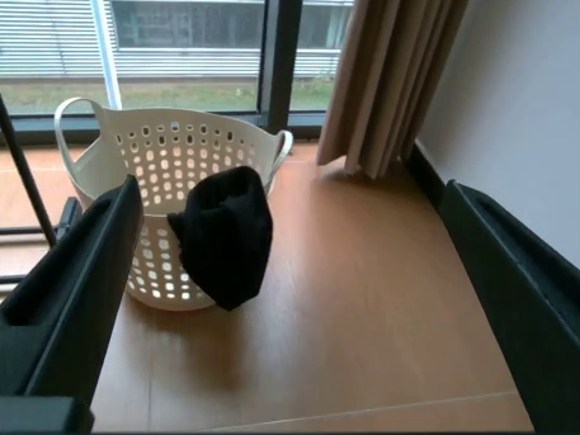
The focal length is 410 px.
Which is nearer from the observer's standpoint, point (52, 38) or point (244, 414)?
point (244, 414)

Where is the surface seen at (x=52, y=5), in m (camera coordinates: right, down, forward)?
(-0.627, -0.561, 1.028)

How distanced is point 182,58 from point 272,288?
2.552 feet

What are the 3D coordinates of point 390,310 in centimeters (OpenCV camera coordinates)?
(21.0, 19.5, 88.0)

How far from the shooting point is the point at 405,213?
1.095 m

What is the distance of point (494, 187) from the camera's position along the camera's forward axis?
89.8cm

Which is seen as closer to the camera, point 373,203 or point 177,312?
point 177,312

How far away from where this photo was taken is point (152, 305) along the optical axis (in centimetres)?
81.1

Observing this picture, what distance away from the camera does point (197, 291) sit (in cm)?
78.0

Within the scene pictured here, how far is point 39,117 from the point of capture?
1.154m

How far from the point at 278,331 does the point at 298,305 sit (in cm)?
7.7

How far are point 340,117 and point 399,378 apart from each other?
710 mm

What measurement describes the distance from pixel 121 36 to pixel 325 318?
3.124 ft

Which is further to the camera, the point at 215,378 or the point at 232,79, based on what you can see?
the point at 232,79

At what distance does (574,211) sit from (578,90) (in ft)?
0.662

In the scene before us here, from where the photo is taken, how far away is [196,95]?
130.8 centimetres

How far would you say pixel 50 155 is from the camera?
1.079m

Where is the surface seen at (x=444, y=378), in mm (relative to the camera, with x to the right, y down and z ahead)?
(289, 302, 786)

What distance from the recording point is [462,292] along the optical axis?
36.82 inches

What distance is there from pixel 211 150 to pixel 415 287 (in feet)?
1.781

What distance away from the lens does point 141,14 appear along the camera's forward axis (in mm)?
1106
